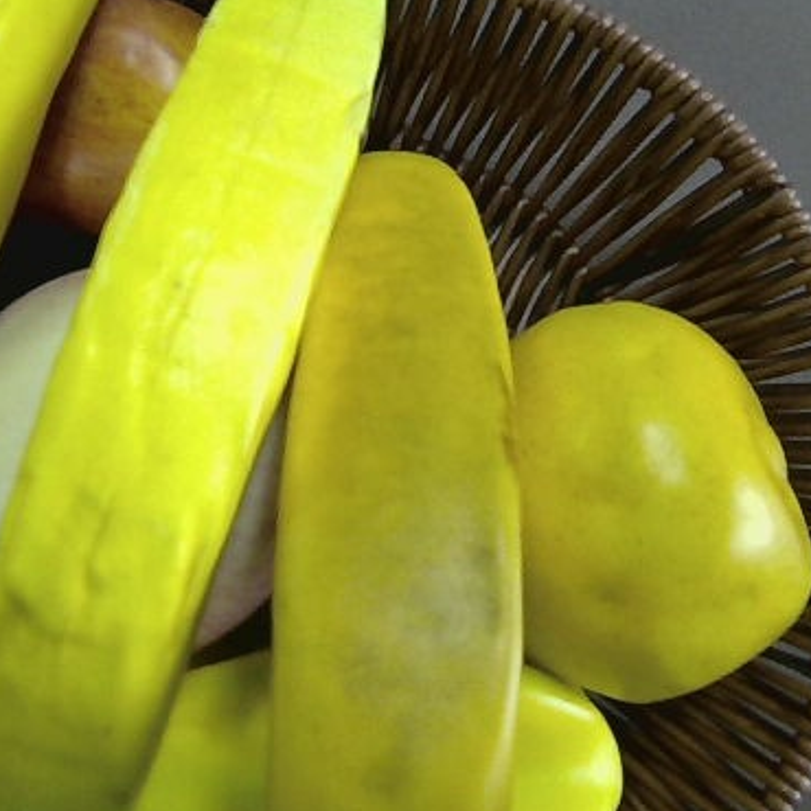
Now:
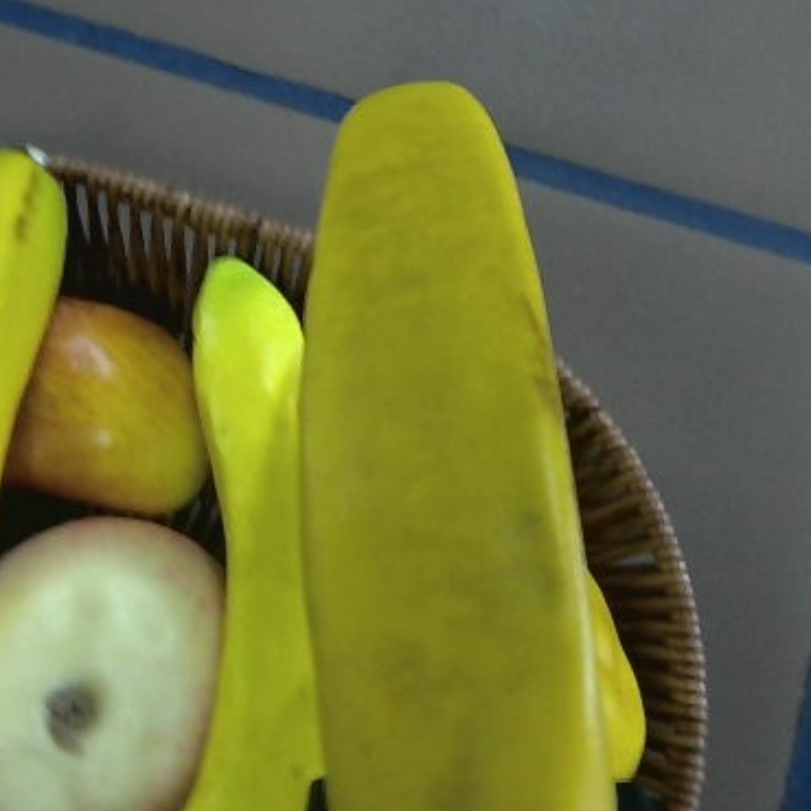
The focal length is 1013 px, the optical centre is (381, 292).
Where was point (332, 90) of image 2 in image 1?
out of view
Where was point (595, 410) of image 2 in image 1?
[780, 188]
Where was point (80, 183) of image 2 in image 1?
out of view
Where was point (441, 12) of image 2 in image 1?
out of view
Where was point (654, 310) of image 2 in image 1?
out of view
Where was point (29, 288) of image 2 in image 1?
out of view
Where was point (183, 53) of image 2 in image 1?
out of view
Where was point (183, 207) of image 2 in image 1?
out of view
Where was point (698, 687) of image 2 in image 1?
out of view
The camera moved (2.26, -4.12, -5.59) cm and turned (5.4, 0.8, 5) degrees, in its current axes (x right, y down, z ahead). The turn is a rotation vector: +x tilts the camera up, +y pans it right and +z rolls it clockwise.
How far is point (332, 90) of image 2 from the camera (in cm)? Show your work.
Match in image 1: out of view, so can't triangulate
Depth by eye: about 34.1 cm
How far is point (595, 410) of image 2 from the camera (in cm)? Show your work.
Match in image 1: (780, 188)
Lens distortion: small
With the camera's turn undone = (780, 188) rotated by (-5.4, -0.8, -5) degrees = (755, 251)
Parallax in x = 755 - 595 = 160 px
Pixels from centre = 755 - 381 = 374 px
Depth = (focal length * move right - pixels from centre * move ahead) / parallax = (1013 * 2.26 - 374 * (-5.59)) / 160 = (2289.38 - (-2090.66)) / 160 = 4380.04 / 160 = 27.4 cm
